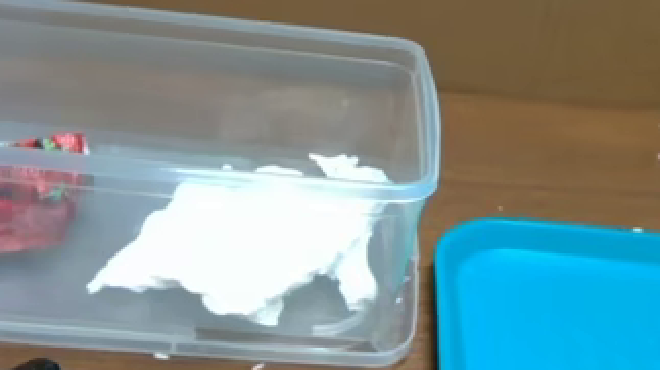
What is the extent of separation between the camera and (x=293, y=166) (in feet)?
1.48

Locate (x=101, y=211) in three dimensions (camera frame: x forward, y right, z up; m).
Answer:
(0.294, -0.097, -0.011)

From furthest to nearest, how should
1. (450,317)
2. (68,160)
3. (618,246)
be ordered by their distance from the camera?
(618,246)
(450,317)
(68,160)

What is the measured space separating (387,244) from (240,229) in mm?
64

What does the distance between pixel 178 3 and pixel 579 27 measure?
13.63 inches

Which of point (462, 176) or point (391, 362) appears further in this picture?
point (462, 176)

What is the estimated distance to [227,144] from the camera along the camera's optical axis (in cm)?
46.1

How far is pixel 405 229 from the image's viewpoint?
11.37 inches

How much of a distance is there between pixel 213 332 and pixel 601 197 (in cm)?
29.3

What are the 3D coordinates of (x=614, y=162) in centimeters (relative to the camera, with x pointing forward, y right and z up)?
(50.9, 22.6, 1.8)

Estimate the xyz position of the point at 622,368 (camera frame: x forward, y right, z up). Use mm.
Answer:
(327, 148, -93)

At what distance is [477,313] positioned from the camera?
0.35 meters

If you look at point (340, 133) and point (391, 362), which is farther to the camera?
point (340, 133)

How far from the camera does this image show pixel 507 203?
44.9cm

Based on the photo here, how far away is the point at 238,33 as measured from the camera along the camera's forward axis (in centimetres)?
40.6

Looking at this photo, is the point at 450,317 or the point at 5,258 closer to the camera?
the point at 5,258

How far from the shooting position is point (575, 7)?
554 millimetres

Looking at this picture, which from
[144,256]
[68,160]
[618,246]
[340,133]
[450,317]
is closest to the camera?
[68,160]

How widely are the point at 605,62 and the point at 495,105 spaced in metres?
0.11

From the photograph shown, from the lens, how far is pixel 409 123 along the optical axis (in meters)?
0.36

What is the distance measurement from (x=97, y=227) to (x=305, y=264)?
0.302 feet

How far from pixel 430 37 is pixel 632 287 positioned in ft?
0.94

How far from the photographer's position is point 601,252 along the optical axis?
1.317ft
